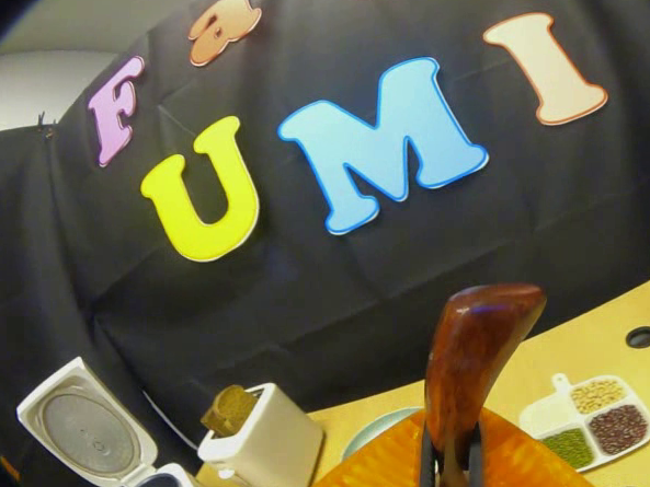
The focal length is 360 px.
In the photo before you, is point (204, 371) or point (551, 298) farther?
point (204, 371)

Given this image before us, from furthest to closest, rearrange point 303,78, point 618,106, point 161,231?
1. point 161,231
2. point 303,78
3. point 618,106

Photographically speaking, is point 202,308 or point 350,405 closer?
point 350,405

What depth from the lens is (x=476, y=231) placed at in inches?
23.91

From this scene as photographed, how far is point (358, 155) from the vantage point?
2.162ft

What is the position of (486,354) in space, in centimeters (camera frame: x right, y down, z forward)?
(4.1, 3.4, 8.2)

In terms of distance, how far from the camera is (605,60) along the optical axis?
44.6cm

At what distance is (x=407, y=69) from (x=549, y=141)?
32.1 cm

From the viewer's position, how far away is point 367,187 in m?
0.665

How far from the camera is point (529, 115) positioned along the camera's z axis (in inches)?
20.99

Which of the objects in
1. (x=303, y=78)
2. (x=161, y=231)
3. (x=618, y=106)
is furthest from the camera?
(x=161, y=231)

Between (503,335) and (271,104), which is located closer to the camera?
(503,335)

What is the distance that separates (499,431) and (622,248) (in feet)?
2.173

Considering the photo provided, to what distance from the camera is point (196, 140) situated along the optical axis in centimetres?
77.6

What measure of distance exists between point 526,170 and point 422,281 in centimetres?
31.8

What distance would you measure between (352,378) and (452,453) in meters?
0.719

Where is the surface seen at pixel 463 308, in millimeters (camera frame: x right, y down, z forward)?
(34, 19, 83)

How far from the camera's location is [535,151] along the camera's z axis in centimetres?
54.2

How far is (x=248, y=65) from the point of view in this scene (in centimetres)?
71.5

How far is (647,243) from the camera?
1.582 feet

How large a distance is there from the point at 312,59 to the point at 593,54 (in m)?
0.587

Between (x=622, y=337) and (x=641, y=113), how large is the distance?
1.689 ft

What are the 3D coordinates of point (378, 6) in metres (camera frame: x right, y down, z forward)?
(0.054, -0.590, 0.600)
